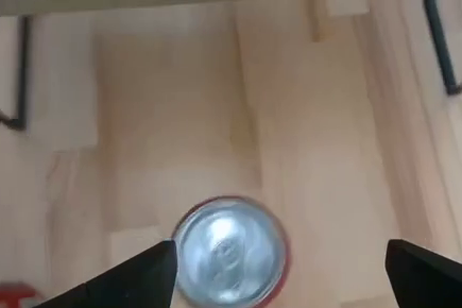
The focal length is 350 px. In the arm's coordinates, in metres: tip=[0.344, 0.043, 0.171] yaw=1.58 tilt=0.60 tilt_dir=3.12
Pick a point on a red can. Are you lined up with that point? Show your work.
Red can: at (229, 255)
Spot straight below the gripper: (260, 267)
Error right in the picture ≈ -0.025 m
Error up in the picture ≈ 0.009 m
Picture right, in the arm's axes = (cos(yaw), sin(yaw)) = (cos(1.58), sin(1.58)) = (-0.009, 1.000)
Picture up, in the arm's axes = (-sin(yaw), cos(yaw)) = (-1.000, -0.009)
Move = error right × picture right + error up × picture up = -0.025 × (-0.009, 1.000) + 0.009 × (-1.000, -0.009) = (-0.009, -0.025) m
Goal = tip + move = (0.344, 0.043) + (-0.009, -0.025) = (0.335, 0.018) m
Length of the move = √((-0.009)² + (-0.025)²) = 0.027 m
Lined up (within 0.02 m)? 0.027 ≥ 0.02, so no
